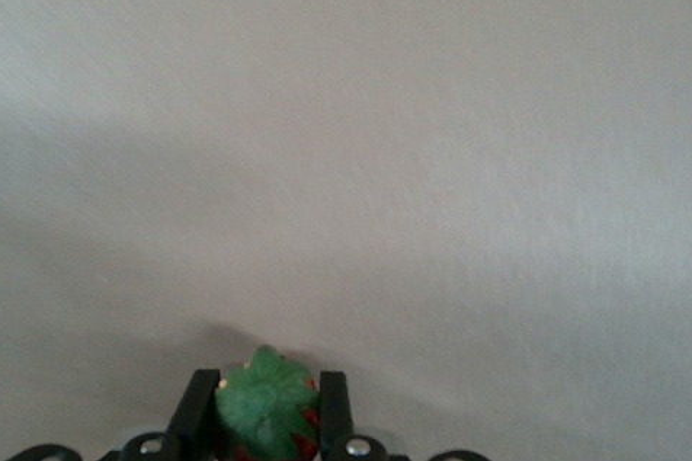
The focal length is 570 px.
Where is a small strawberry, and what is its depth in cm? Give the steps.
Position in the image: (265, 399)
Edge pixels: (218, 415), (317, 415)
Size in pixels = 317 − 218 = 99 px
Physical size ≈ 2.4 cm
Depth = focal length × physical size ÷ size in pixels = 570 × 2.4 ÷ 99 = 13.8 cm
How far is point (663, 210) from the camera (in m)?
0.174
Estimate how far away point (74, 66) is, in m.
0.170
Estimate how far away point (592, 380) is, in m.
0.174
